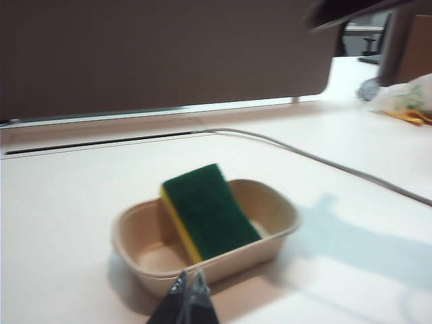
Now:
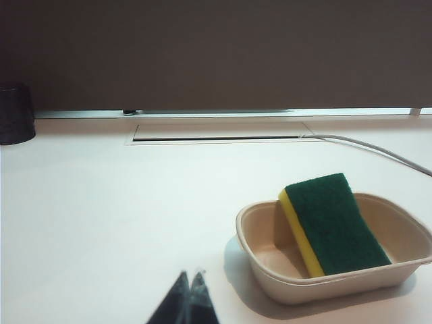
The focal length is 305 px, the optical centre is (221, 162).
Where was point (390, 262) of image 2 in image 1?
[260, 238]
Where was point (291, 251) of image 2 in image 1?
[178, 245]
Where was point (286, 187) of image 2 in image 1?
[163, 184]
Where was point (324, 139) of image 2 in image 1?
[215, 132]
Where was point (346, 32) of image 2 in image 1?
[224, 29]
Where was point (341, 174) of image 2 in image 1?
[215, 164]
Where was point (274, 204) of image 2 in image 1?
[156, 202]
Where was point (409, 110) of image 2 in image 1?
[290, 99]
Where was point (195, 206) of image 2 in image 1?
[78, 217]
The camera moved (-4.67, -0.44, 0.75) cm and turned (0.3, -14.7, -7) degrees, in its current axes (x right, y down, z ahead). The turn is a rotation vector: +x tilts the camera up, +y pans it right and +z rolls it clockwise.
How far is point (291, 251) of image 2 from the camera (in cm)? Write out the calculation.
In image 1: (178, 245)
Lens distortion: small
With the camera's turn undone = (178, 245) rotated by (-0.3, 14.7, 7) degrees = (247, 245)
Parallax in x = 247 − 291 = -44 px
Pixels from centre = 247 − 221 = 26 px
Depth = (focal length × move right − pixels from centre × move ahead) / parallax = (305 × (-4.67) − 26 × 0.75) / (-44) = (-1424.35 − 19.5) / (-44) = -1443.85 / (-44) = 32.8 cm
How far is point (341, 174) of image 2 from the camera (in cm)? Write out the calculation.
In image 1: (215, 164)
Lens distortion: small
With the camera's turn undone = (215, 164) rotated by (-0.3, 14.7, 7) degrees = (294, 170)
Parallax in x = 294 − 341 = -47 px
Pixels from centre = 294 − 221 = 73 px
Depth = (focal length × move right − pixels from centre × move ahead) / parallax = (305 × (-4.67) − 73 × 0.75) / (-47) = (-1424.35 − 54.75) / (-47) = -1479.1 / (-47) = 31.5 cm
